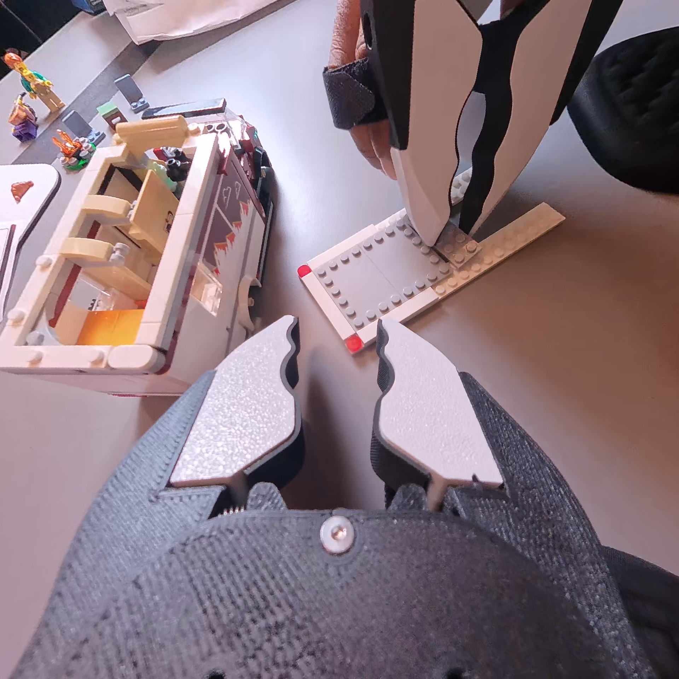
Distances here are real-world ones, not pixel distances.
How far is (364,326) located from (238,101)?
0.254 m

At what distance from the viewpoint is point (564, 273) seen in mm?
154

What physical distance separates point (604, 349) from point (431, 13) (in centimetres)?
15.4

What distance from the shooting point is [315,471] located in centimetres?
13.5

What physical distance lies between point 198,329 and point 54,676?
0.096 meters

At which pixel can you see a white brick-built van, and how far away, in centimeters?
(146, 257), 15.7 centimeters

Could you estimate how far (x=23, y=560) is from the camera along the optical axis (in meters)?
0.138

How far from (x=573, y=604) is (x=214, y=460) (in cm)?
7.1

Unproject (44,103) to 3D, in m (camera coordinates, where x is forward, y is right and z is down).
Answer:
(0.306, -0.317, -0.254)

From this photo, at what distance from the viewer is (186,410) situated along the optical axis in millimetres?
78

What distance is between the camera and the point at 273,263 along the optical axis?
18.5 centimetres

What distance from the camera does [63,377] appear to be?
4.30 inches

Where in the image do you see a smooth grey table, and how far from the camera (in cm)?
(514, 367), 14.0 cm

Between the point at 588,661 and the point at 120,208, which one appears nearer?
the point at 588,661

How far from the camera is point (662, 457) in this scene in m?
0.118

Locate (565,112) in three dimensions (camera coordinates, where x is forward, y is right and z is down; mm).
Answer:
(196, 155, -156)

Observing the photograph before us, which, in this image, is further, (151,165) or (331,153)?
(331,153)

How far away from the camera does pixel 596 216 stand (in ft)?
0.536

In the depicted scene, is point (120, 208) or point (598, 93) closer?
point (120, 208)
